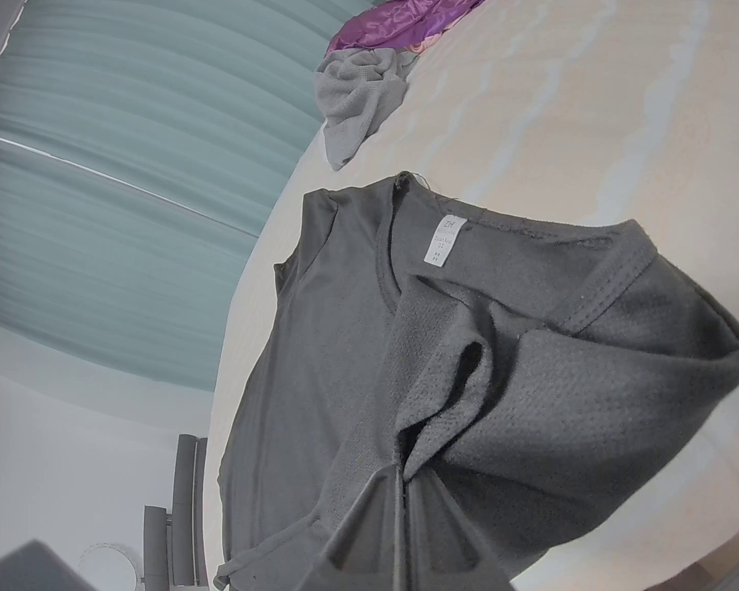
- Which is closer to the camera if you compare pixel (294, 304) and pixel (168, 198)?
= pixel (294, 304)
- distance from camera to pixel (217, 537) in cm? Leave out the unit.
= 39.9
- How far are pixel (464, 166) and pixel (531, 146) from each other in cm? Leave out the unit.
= 4.8
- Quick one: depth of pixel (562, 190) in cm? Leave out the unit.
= 10.1
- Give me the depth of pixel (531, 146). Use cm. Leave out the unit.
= 12.4
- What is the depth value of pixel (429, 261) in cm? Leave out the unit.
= 15.6
